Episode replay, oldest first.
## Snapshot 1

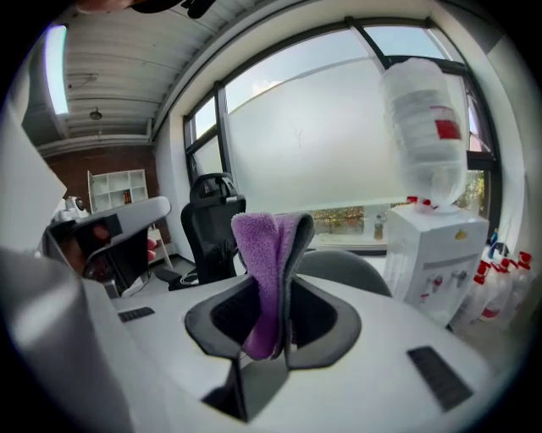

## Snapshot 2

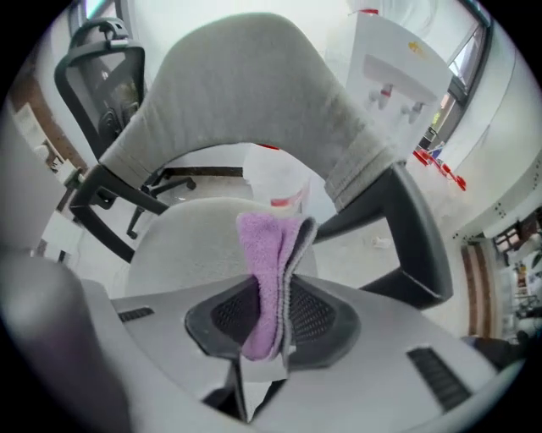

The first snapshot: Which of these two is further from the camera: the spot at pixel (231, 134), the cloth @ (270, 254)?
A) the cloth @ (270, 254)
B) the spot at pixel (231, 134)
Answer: B
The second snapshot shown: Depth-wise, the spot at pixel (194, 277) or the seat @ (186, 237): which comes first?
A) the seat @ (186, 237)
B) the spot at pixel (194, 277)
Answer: B
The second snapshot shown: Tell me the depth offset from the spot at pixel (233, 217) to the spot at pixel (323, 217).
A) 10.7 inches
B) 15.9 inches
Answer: B
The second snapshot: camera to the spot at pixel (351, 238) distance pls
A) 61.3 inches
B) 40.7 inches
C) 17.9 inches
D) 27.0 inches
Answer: D
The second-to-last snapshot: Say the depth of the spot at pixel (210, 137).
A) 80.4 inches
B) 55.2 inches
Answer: B
